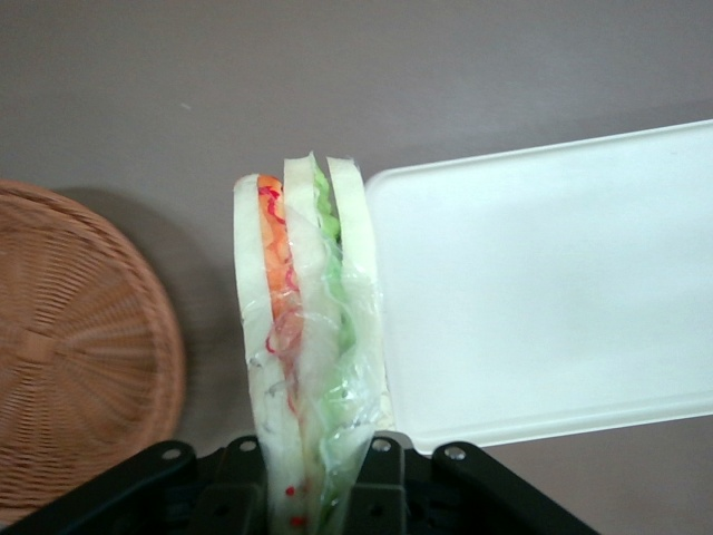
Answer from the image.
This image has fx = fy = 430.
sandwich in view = Yes
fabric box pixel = Not in view
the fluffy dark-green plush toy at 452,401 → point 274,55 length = Not in frame
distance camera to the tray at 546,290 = 0.39m
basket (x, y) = 79,347
